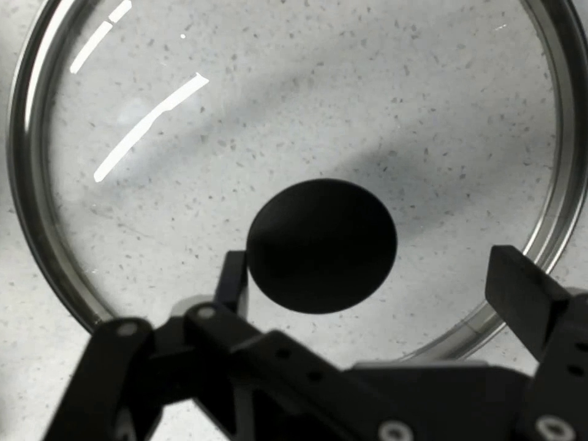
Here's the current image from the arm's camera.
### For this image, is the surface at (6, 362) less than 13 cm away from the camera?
No

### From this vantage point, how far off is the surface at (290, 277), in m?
Around 0.172 m

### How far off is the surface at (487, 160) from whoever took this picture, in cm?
Around 23.1 cm

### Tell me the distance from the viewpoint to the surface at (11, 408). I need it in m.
Around 0.278 m

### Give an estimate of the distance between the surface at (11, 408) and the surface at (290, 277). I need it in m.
Around 0.226 m

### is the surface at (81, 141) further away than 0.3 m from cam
No

